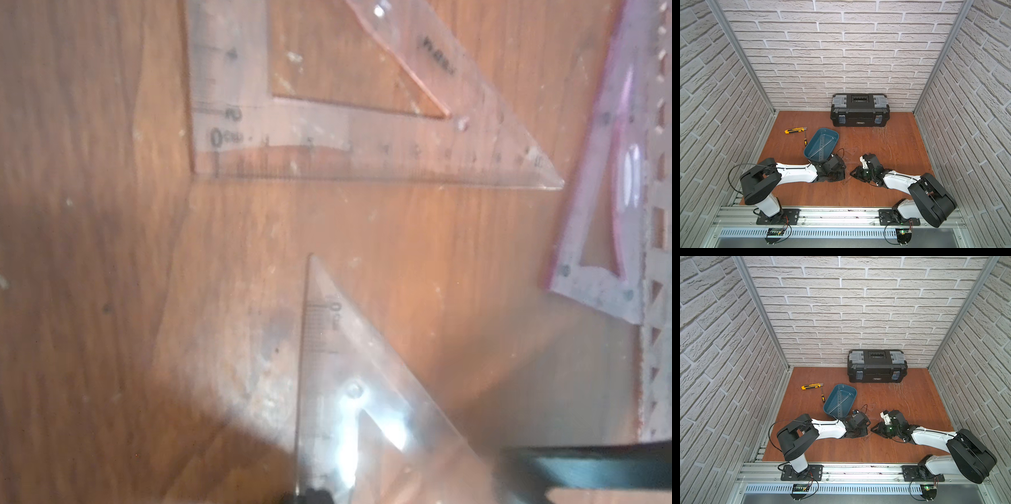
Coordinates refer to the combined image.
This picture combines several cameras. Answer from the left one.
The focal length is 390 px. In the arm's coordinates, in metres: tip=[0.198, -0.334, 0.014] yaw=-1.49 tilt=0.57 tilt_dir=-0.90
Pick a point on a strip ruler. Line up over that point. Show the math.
Strip ruler: at (665, 230)
Spot straight below the gripper: (306, 494)
Gap right in the image ≈ 0.165 m
Gap up in the image ≈ 0.058 m
Image right, in the arm's axes = (cos(yaw), sin(yaw)) = (cos(-1.49), sin(-1.49)) = (0.081, -0.997)
Image up, in the arm's axes = (-sin(yaw), cos(yaw)) = (0.997, 0.081)
Move = gap right × image right + gap up × image up = 0.165 × (0.081, -0.997) + 0.058 × (0.997, 0.081) = (0.071, -0.160) m
Target = tip + move = (0.198, -0.334) + (0.071, -0.160) = (0.269, -0.494) m
Length of the move = √(0.071² + (-0.160)²) = 0.175 m
Lined up before moving (within 0.02 m)? 0.175 ≥ 0.02, so no
